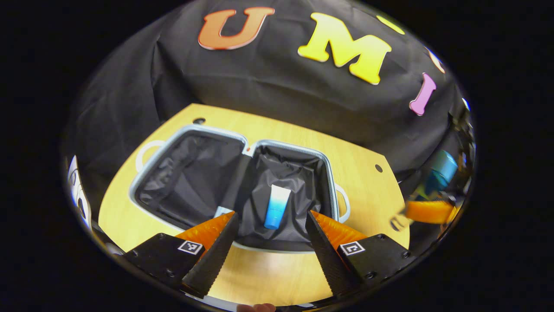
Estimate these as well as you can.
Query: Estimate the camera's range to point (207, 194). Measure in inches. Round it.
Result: About 9 inches.
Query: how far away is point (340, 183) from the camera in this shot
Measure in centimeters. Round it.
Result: That's 41 centimeters.
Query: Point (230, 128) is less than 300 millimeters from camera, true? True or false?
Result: False
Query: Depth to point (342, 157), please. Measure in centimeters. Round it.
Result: 51 centimeters from the camera.
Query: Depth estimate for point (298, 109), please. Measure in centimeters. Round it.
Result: I'd estimate 52 centimeters.
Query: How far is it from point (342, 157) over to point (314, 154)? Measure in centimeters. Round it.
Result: I'd say 20 centimeters.
